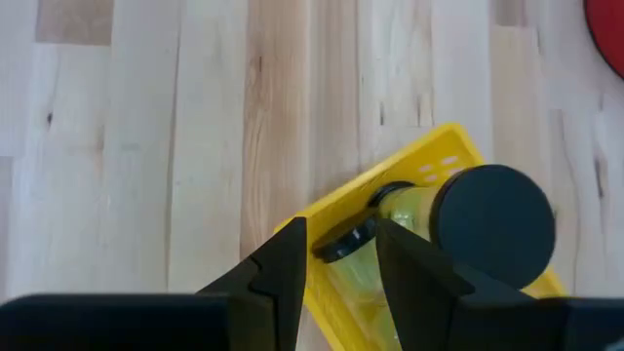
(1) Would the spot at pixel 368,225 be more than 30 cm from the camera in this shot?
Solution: nope
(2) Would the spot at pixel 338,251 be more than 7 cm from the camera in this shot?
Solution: yep
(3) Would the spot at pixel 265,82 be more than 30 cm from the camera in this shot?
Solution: nope
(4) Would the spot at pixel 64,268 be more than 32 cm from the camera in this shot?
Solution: nope
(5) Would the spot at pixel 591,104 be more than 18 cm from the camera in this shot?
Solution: yep
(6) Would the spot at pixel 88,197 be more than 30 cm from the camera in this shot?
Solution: nope
